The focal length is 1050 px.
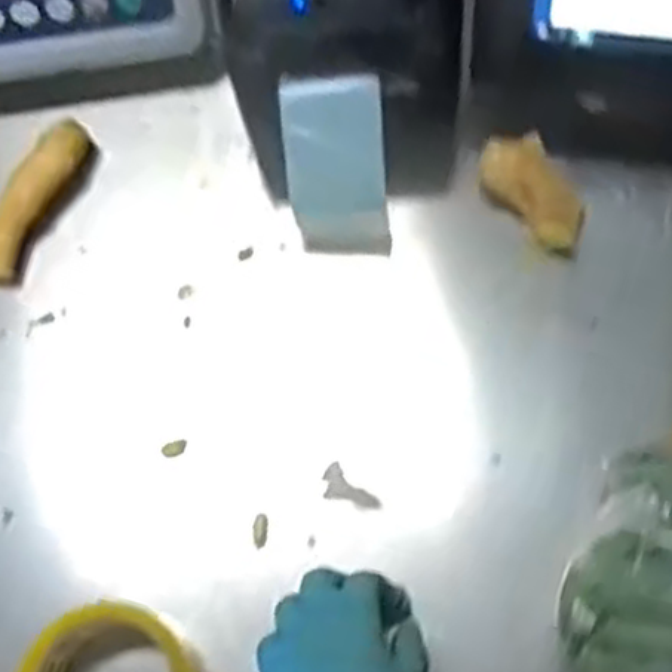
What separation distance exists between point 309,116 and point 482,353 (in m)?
0.189

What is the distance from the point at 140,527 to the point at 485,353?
0.254 metres

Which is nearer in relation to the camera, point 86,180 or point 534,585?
point 534,585

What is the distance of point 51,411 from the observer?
711 mm

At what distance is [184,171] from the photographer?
769 millimetres

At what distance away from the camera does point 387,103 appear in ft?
2.250

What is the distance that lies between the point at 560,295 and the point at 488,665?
25.1 centimetres

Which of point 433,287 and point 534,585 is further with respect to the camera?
point 433,287

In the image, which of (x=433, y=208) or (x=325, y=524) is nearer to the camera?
(x=325, y=524)

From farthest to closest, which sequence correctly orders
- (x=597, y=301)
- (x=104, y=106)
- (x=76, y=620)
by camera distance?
(x=104, y=106), (x=597, y=301), (x=76, y=620)

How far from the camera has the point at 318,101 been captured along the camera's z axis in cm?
68.1

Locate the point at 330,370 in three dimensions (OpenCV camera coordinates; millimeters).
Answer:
(-4, 23, 712)

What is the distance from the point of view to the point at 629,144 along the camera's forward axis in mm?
756

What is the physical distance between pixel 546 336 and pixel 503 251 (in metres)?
0.068

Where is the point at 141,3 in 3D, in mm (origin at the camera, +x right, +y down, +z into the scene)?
(-129, -222, 755)

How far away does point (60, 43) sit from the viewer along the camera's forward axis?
762 millimetres

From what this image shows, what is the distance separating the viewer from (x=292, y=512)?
2.222 ft

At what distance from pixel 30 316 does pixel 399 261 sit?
251 mm

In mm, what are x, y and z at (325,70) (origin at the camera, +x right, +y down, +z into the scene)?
(-5, -162, 671)

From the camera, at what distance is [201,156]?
0.774 metres

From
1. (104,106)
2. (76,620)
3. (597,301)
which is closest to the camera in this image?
(76,620)

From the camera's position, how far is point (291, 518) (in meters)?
0.676

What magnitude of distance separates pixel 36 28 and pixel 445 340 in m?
0.345
